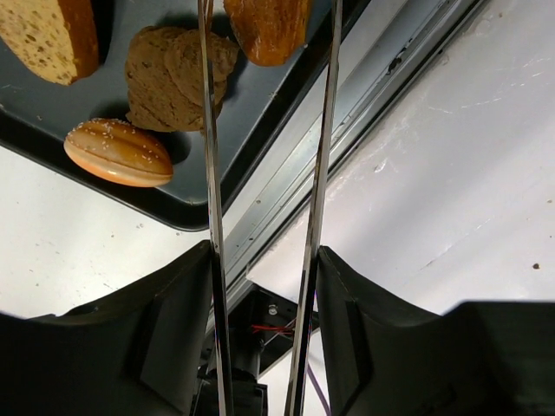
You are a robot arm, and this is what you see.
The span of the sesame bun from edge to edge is 46 millimetres.
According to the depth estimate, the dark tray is 328 millimetres from the camera.
